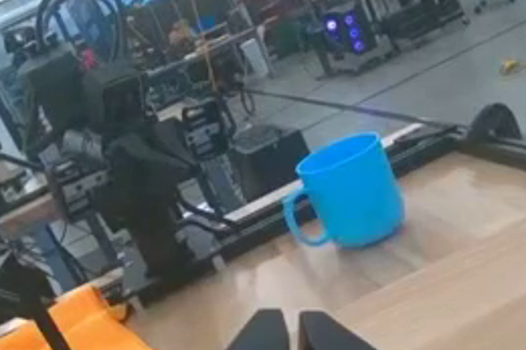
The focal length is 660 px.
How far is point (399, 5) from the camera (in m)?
4.115
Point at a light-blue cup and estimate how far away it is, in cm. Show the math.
Position in the image: (344, 170)
Edges: (323, 147), (356, 245)
Apparent size = √((356 - 323)² + (245 - 147)²) = 103 px
Physical size ≈ 10.2 cm
Distance from the camera = focal length · physical size / apparent size = 660 · 10.2 / 103 = 65.4 cm
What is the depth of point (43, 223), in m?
2.083
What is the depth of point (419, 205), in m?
0.654
